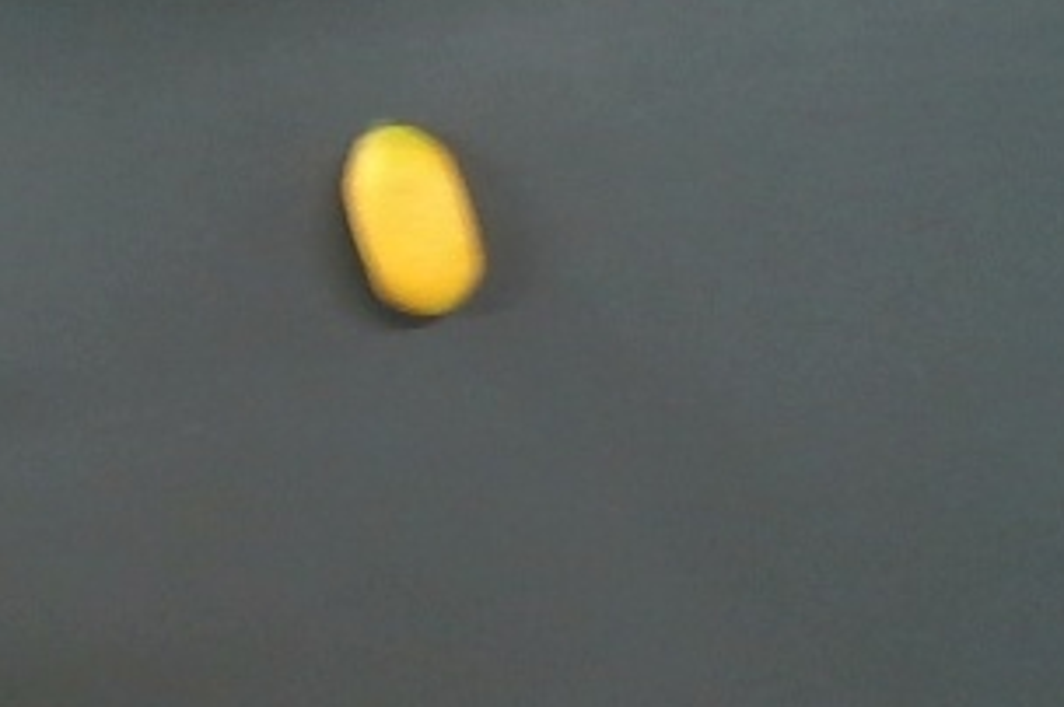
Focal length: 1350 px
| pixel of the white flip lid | can't see any white flip lid |
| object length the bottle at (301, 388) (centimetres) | not in view |
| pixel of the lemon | (414, 218) |
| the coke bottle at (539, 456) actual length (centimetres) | not visible |
